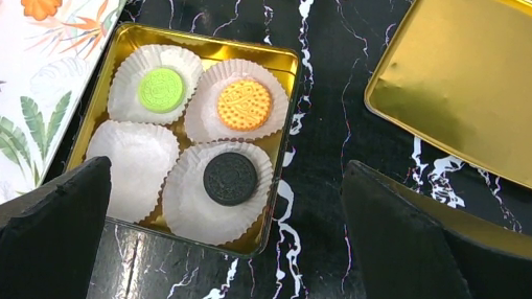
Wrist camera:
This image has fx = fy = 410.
Tell me which way the green cookie at <163, 89> should move sideways to be centred in the frame.
right
The gold lid is fixed in place; which horizontal direction should the orange cookie at <244, 102> be shifted to reach it?
right
in the photo, does the green cookie at <163, 89> have to go down or up to get to the black cookie at <230, 177>?
down
With the gold lid as the goal, is the required motion of the black cookie at <230, 177> to the left or to the right in the image?
right
Straight-line distance from the fingertips of the gripper to the gold tin at <290, 87>: at most 46 centimetres? (Y/N)
Y.
Should the black cookie at <230, 177> go down or up in the frame in order to reach the orange cookie at <244, 102>?
up
